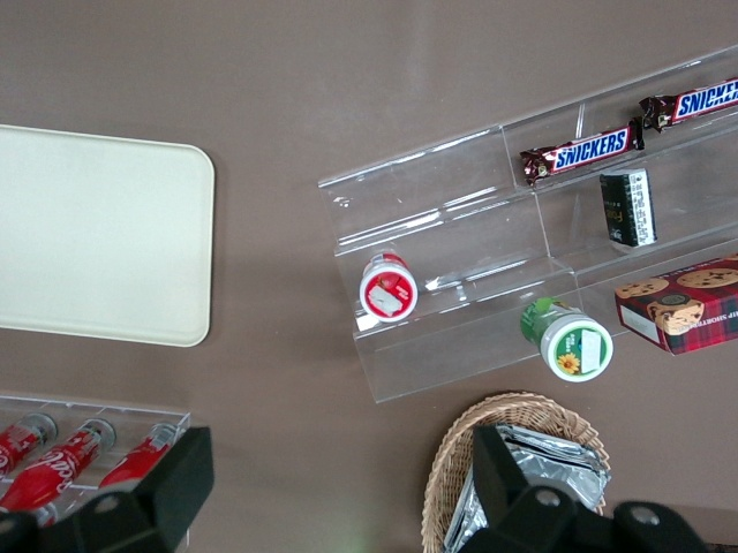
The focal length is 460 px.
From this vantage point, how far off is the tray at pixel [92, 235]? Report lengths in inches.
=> 22.5 inches
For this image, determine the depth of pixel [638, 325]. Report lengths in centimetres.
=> 42.1 centimetres
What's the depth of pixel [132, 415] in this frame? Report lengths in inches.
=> 24.1 inches
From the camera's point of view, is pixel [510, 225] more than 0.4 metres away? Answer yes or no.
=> yes
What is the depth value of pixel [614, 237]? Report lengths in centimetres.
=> 47.5 centimetres
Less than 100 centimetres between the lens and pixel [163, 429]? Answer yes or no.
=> yes
